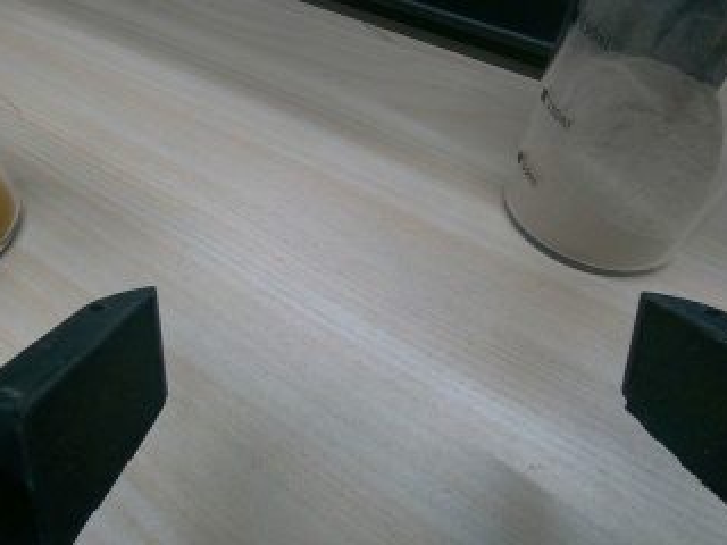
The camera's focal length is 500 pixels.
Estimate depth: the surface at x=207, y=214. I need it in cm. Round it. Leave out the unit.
16
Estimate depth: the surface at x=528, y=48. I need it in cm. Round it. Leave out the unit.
22
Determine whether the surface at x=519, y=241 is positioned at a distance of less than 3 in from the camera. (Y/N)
N
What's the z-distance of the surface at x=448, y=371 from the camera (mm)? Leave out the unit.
129
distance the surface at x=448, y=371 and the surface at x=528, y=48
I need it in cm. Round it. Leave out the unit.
16
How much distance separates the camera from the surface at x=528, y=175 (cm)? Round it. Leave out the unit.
15
